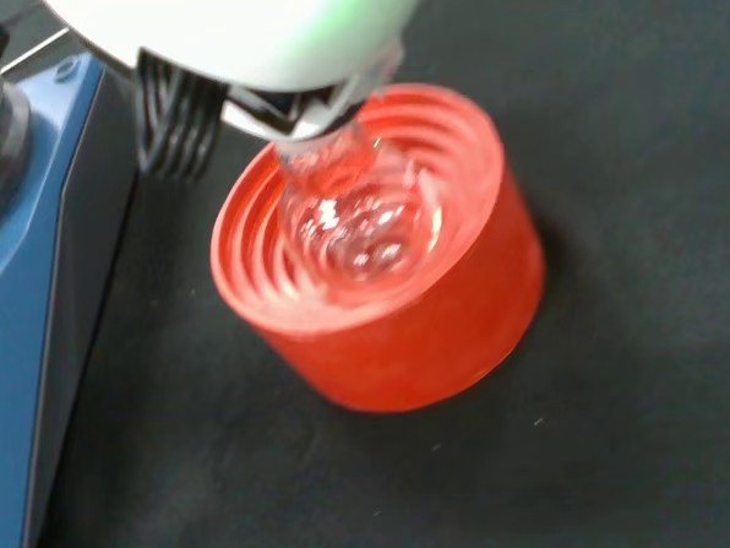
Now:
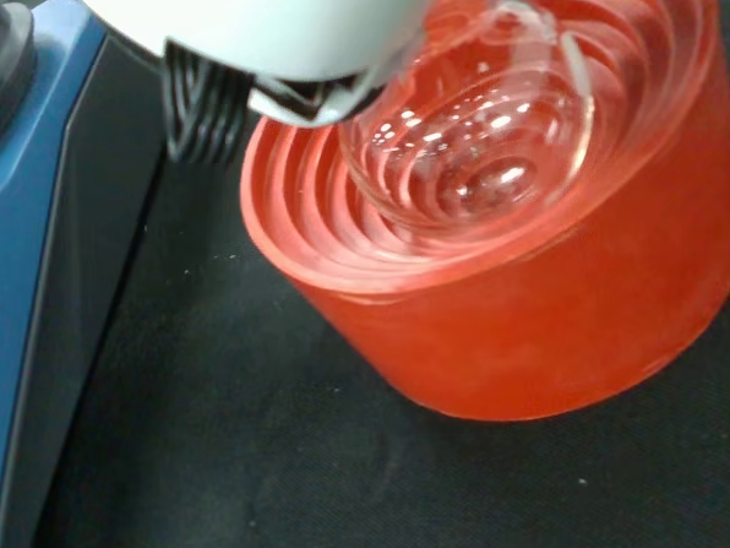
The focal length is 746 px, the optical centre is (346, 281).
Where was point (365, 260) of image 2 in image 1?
[297, 309]
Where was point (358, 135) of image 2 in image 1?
[294, 225]
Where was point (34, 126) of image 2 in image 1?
[39, 194]
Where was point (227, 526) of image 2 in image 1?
[199, 489]
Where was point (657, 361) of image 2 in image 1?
[480, 371]
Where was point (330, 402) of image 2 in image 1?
[271, 401]
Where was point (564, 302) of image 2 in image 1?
[419, 338]
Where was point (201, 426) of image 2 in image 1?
[175, 420]
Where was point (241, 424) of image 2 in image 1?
[206, 418]
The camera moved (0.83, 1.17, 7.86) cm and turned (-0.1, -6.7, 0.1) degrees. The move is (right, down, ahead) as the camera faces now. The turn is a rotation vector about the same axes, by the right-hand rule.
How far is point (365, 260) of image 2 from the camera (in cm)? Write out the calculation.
In image 1: (297, 309)
Lens distortion: small
Corrected for the turn = (297, 309) rotated by (0.1, 6.7, -0.1) degrees = (384, 308)
Parallax in y = 308 − 260 = 48 px
Pixels from centre = 308 − 281 = 27 px
Depth = (focal length × move down − pixels from centre × move ahead) ÷ parallax = (746 × 1.17 − 27 × 7.86) ÷ 48 = (872.82 − 212.22) ÷ 48 = 660.6 ÷ 48 = 13.8 cm
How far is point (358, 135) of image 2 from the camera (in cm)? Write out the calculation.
In image 1: (294, 225)
Lens distortion: small
Corrected for the turn = (294, 225) rotated by (0.1, 6.7, -0.1) degrees = (381, 224)
Parallax in y = 224 − 135 = 89 px
Pixels from centre = 224 − 281 = -57 px
Depth = (focal length × move down − pixels from centre × move ahead) ÷ parallax = (746 × 1.17 − (-57) × 7.86) ÷ 89 = (872.82 − (-448.02)) ÷ 89 = 1320.84 ÷ 89 = 14.8 cm
